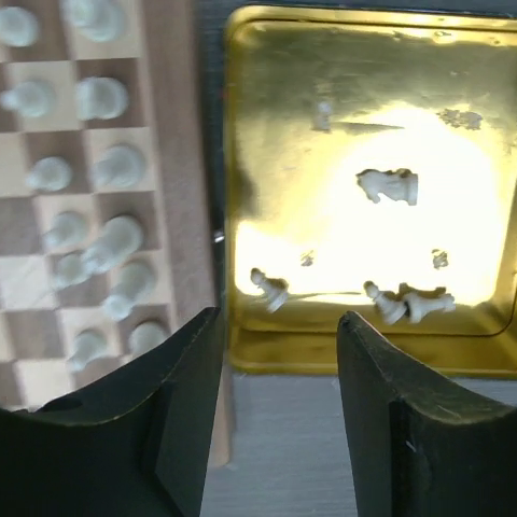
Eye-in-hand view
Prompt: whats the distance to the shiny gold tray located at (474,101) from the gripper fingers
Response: About 16.9 centimetres.

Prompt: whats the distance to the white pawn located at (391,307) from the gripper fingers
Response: About 13.1 centimetres.

